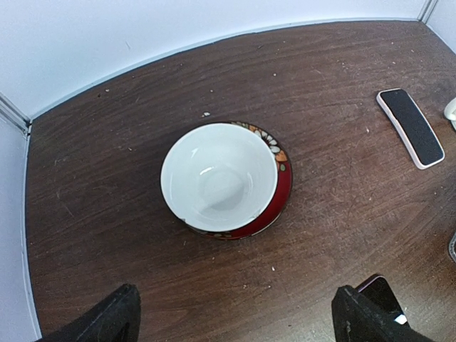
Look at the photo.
Sorting detections by x descending, would the phone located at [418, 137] come after or before an object sitting exactly at the image centre?
before

From the camera's view, which side of the gripper, right or left, is the same side the phone is on?
right

